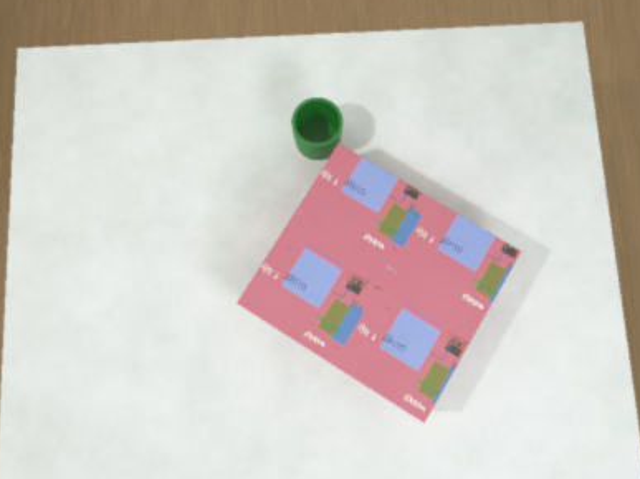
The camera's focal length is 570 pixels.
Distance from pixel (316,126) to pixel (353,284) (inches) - 8.2 inches
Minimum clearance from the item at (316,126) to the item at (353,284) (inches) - 0.3 inches
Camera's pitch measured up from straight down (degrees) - 8 degrees
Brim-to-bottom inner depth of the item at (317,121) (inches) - 2.3 inches
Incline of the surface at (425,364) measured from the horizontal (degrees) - 0 degrees
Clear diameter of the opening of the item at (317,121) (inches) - 1.9 inches
